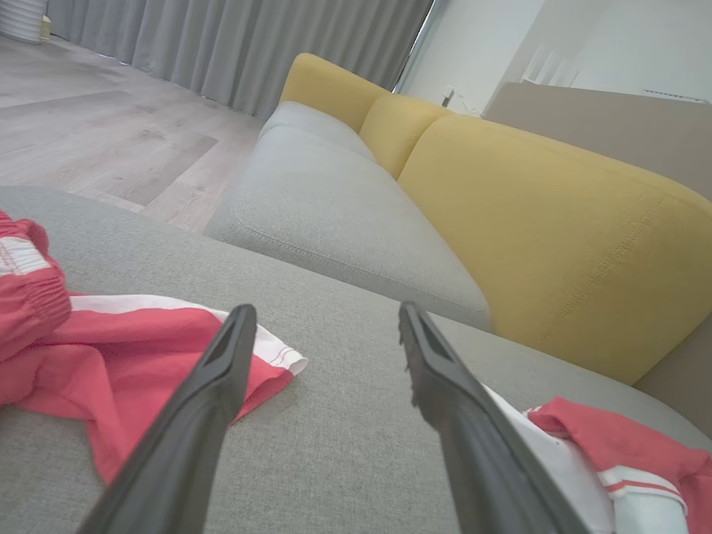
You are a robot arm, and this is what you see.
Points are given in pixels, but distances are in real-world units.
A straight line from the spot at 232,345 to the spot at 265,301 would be 0.8 feet long.
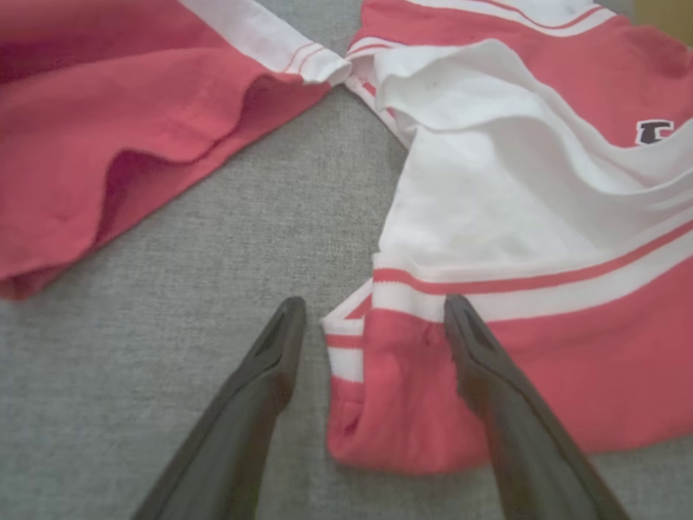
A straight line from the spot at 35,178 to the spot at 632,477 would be 0.7 feet long.
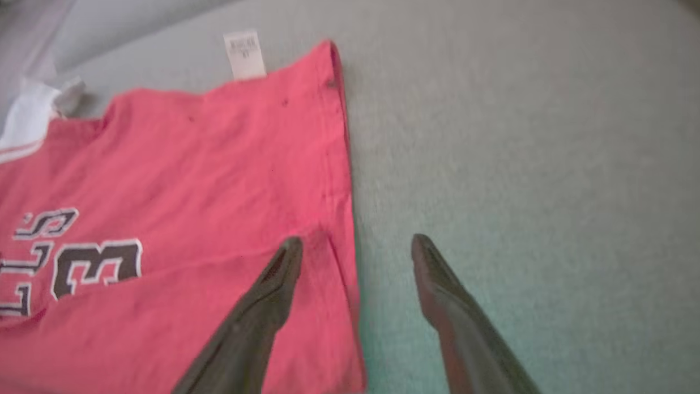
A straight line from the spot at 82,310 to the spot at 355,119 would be 0.7 feet long.
